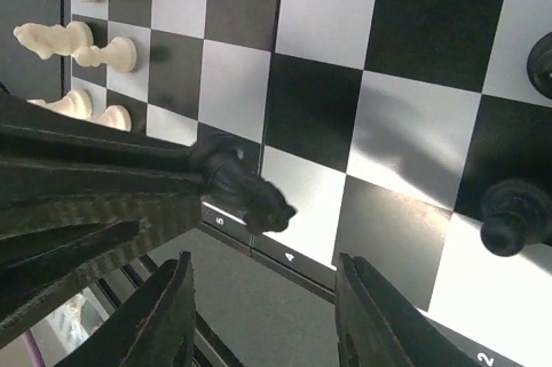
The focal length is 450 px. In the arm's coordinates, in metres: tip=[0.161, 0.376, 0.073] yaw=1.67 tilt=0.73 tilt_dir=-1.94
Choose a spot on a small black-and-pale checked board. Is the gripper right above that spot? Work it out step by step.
Small black-and-pale checked board: at (339, 9)
Spot straight below the gripper: (366, 217)
Offset right in the picture ≈ -0.009 m
Offset up in the picture ≈ 0.060 m
Picture right, in the arm's axes = (cos(yaw), sin(yaw)) = (cos(1.67), sin(1.67)) = (-0.099, 0.995)
Picture up, in the arm's axes = (-sin(yaw), cos(yaw)) = (-0.995, -0.099)
Move = offset right · picture right + offset up · picture up = -0.009 · (-0.099, 0.995) + 0.060 · (-0.995, -0.099) = (-0.059, -0.015) m
New position = tip + move = (0.161, 0.376) + (-0.059, -0.015) = (0.102, 0.361) m
Distance to move = √((-0.059)² + (-0.015)²) = 0.061 m
Lined up (within 0.02 m)? 0.061 ≥ 0.02, so no
